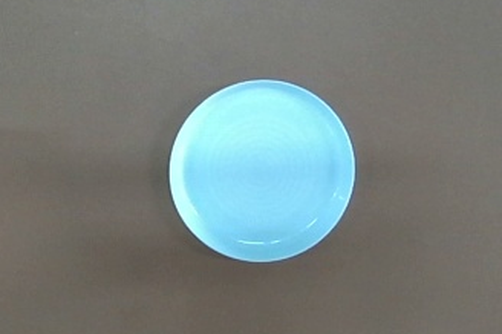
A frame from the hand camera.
width of the blue plate, in centimetres? A rough figure will do. 18
